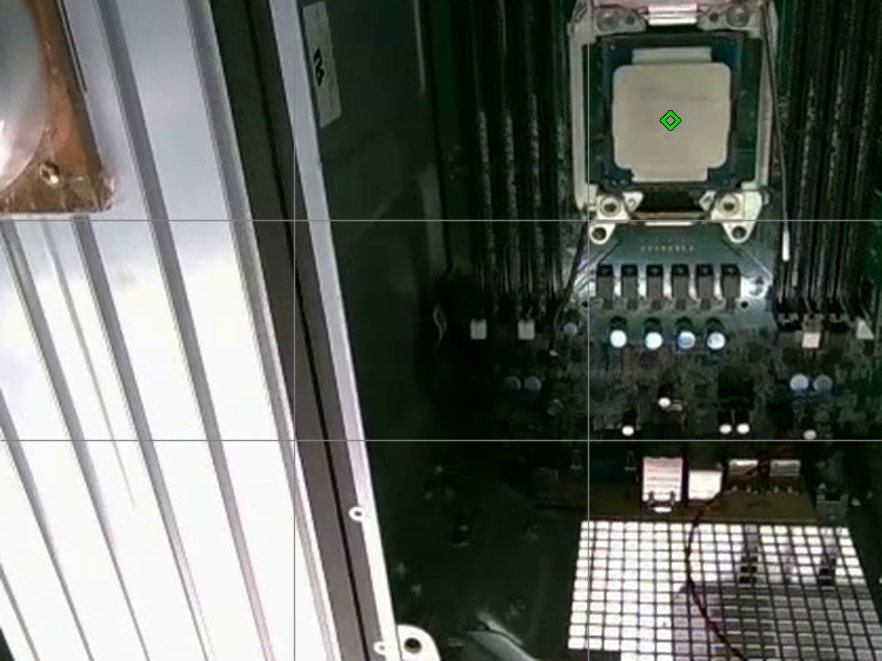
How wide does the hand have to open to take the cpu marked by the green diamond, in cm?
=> 4.4
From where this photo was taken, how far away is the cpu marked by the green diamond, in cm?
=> 31.1
